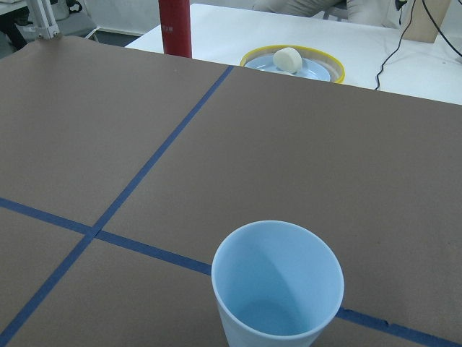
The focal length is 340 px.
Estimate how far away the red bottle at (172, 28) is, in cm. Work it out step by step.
Actual size ≈ 6.1 cm
Endpoints: (161, 29), (190, 28)
Apparent size = sqrt((190 - 161)^2 + (29 - 28)^2) = 29 px
Depth = focal length * actual size / apparent size = 340 * 6.1 / 29 = 71.5 cm
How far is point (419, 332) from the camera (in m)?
0.25
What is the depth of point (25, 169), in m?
0.39
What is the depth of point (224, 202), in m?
0.35
